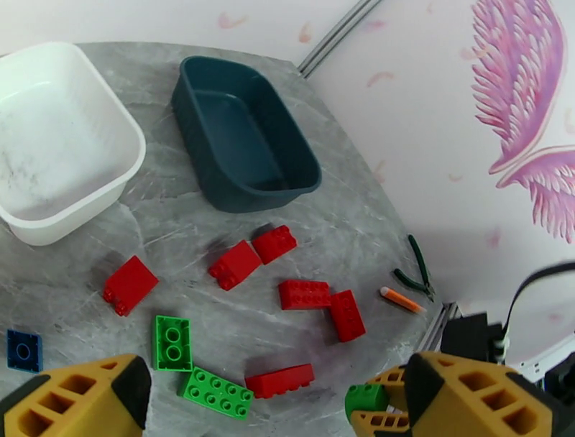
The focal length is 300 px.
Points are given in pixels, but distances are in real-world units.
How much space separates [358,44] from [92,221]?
2.325 ft

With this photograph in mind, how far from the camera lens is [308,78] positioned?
2.490 ft

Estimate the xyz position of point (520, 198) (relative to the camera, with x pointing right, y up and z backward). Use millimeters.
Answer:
(533, 59, -493)

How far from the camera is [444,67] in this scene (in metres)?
0.527

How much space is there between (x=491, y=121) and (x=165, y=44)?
2.244 feet

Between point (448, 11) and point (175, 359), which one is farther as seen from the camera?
point (448, 11)

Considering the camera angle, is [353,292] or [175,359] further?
[353,292]

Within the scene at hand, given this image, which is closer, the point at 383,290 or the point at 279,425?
the point at 279,425

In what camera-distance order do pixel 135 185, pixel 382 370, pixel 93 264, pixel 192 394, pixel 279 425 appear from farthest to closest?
pixel 382 370, pixel 135 185, pixel 279 425, pixel 93 264, pixel 192 394

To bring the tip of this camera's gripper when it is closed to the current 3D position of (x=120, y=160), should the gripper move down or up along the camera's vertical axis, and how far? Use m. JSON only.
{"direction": "up", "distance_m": 0.115}

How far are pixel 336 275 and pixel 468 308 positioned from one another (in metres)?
0.474

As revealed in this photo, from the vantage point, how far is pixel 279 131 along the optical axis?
0.441m

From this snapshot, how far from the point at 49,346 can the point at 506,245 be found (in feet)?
2.642

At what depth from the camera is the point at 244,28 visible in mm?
523

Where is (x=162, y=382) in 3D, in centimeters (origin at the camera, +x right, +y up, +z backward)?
(-10.3, -14.0, -22.5)

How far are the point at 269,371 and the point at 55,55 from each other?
0.455m

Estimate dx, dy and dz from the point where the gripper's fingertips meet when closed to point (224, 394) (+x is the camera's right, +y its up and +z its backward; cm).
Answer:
(-5.1, -10.3, -14.4)

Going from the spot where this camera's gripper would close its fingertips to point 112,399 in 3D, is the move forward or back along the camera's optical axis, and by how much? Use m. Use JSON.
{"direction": "back", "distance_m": 0.026}

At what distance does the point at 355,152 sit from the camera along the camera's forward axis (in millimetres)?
654

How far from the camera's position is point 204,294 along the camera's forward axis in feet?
0.965

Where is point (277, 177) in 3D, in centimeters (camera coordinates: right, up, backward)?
(-0.1, 7.0, -44.1)

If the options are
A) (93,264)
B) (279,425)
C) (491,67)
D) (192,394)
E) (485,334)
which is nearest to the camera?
(485,334)

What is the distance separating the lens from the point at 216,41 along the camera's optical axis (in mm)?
519

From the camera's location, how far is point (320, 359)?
0.337 m

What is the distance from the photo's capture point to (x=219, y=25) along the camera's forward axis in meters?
0.483

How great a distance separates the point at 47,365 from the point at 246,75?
1.543ft

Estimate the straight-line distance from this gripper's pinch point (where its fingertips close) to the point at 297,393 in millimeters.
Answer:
249
